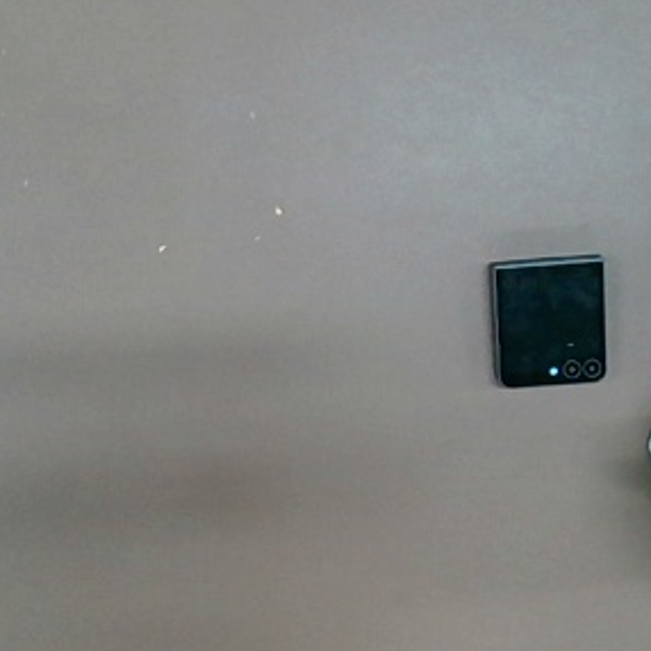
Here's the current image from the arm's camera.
The real-world width of the black phone at (549, 319) is close to 3 in.
